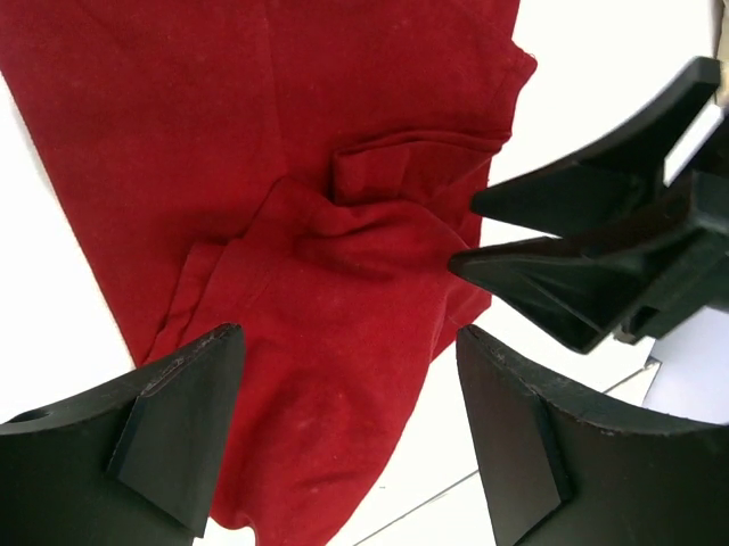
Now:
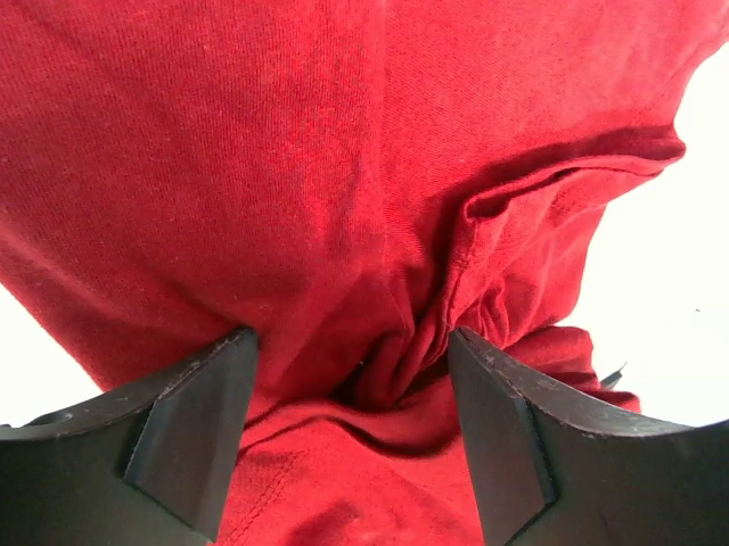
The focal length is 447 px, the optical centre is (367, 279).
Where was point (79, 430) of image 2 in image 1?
on the gripper
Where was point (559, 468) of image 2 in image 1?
on the gripper
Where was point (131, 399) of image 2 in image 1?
on the gripper
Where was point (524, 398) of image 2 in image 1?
on the gripper
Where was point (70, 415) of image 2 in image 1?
on the gripper
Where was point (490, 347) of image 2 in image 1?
on the gripper
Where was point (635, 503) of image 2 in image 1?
on the gripper
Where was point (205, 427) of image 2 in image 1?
on the gripper
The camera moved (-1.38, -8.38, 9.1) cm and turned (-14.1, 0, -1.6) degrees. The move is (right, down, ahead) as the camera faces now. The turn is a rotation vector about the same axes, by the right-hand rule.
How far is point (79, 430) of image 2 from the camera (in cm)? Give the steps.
Same point in image 1: it moves with the camera, so can't triangulate
Depth ~ 6.0 cm
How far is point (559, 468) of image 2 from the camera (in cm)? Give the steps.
Same point in image 1: it moves with the camera, so can't triangulate
Depth ~ 6.2 cm
